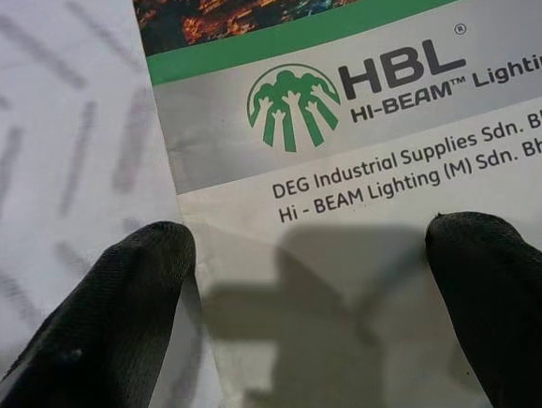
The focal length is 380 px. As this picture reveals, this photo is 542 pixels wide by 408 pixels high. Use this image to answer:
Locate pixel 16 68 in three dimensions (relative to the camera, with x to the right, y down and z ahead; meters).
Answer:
(-0.090, -0.048, 0.137)

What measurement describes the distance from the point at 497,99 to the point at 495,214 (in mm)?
33

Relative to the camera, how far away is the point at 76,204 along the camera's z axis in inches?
4.95

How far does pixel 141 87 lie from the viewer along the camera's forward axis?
0.412ft

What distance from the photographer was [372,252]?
102 millimetres

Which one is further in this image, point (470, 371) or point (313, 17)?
point (313, 17)

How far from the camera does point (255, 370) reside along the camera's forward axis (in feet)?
0.330

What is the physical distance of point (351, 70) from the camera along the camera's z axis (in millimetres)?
111

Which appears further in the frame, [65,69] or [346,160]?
[65,69]

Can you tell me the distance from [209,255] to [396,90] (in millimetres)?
71

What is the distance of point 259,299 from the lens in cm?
10.4

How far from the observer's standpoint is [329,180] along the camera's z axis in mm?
107

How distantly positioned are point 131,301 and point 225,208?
46 mm

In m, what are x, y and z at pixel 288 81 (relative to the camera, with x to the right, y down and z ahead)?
(0.005, -0.036, 0.113)

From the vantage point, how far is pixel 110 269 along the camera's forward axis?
72 mm

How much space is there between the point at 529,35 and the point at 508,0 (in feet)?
0.041

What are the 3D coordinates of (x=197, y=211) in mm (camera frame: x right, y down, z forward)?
(-21, 2, 111)

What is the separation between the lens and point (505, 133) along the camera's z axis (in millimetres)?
103

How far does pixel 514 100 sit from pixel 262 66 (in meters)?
0.073
